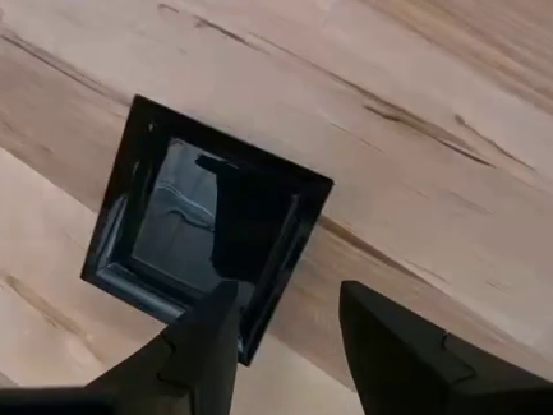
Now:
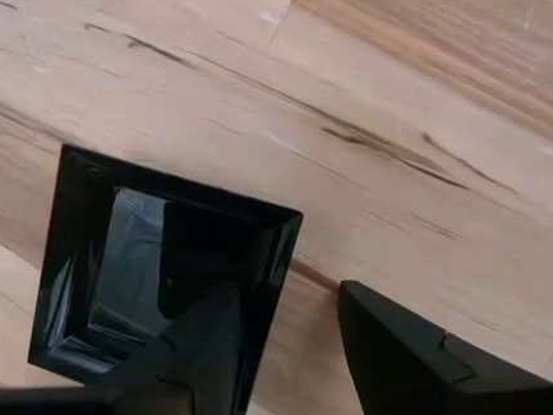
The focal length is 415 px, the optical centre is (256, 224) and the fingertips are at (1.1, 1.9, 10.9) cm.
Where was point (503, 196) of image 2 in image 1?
[524, 173]
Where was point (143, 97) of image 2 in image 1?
[206, 71]
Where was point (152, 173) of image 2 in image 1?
[206, 128]
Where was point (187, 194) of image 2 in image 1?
[234, 152]
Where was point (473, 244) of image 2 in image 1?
[492, 215]
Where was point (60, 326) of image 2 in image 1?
[109, 252]
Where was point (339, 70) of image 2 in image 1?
[382, 54]
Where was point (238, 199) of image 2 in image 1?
[278, 162]
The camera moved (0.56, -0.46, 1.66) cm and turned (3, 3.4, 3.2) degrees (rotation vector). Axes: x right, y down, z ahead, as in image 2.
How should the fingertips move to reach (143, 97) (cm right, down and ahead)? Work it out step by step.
Match in image 1: (206, 71)
Lens distortion: small
With the camera's turn undone = (206, 71) rotated by (-3, -3.4, -3.2) degrees = (174, 98)
Disparity in x = 174 - 143 = 31 px
Pixels from centre = 174 - 256 = -82 px
Depth = (focal length * move right - pixels from centre * move ahead) / disparity = (415 * 0.56 - (-82) * 1.66) / 31 = (232.4 - (-136.12)) / 31 = 368.52 / 31 = 11.9 cm
Right of the camera = (x - centre x) * depth / focal length = (143 - 256) * 11.9 / 415 = -3.2 cm
Down from the camera = (y - centre y) * depth / focal length = (97 - 224) * 11.9 / 415 = -3.6 cm
From the fingertips = (right, down, depth) - fingertips = (-3.2, -3.6, 11.9) - (1.1, 1.9, 10.9) = (-4.3, -5.5, 1.0) cm
Would closing now pinch that exact spot? no
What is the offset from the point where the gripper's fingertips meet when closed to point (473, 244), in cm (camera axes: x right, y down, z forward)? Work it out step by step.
Match in image 1: (492, 215)
Lens distortion: small
With the camera's turn undone = (492, 215) rotated by (-3, -3.4, -3.2) degrees = (460, 225)
Disparity in y = 225 - 244 = -19 px
Pixels from centre = 225 - 224 = 1 px
Depth = (focal length * move down - pixels from centre * move ahead) / disparity = (415 * (-0.46) - 1 * 1.66) / (-19) = (-190.9 - 1.66) / (-19) = -192.56 / (-19) = 10.1 cm
Right of the camera = (x - centre x) * depth / focal length = (473 - 256) * 10.1 / 415 = 5.3 cm
Down from the camera = (y - centre y) * depth / focal length = (244 - 224) * 10.1 / 415 = 0.5 cm
From the fingertips = (right, down, depth) - fingertips = (5.3, 0.5, 10.1) - (1.1, 1.9, 10.9) = (4.2, -1.4, -0.8) cm
Would closing now pinch that exact spot? maybe
